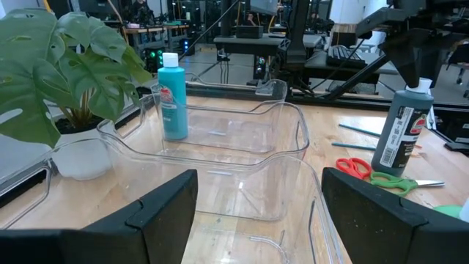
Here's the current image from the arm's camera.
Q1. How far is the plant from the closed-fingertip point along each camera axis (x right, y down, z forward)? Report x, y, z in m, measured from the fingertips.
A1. (-0.178, -0.078, 0.145)

